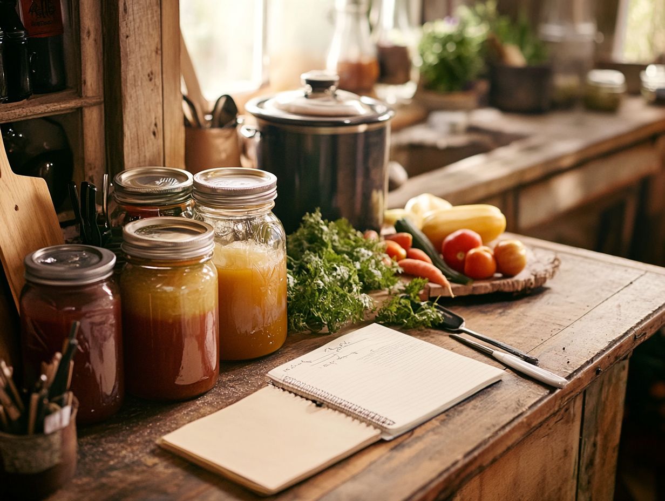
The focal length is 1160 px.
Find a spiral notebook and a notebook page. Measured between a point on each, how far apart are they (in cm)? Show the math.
Spiral notebook: at (328, 406), depth ≈ 103.5 cm
Notebook page: at (384, 378), depth ≈ 107.7 cm
Difference across the image ≈ 5.6 cm
Depth difference = 107.7 - 103.5 = 4.2 cm
Distance = √(difference across the image² + depth difference²) = √(5.6² + 4.2²) = 7.0 cm
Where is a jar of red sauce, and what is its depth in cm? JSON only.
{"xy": [169, 308], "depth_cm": 101.1}
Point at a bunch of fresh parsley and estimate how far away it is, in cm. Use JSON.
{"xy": [345, 280], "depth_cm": 119.0}
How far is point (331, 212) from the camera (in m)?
1.325
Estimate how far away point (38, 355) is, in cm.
98.4
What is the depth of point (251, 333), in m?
1.113
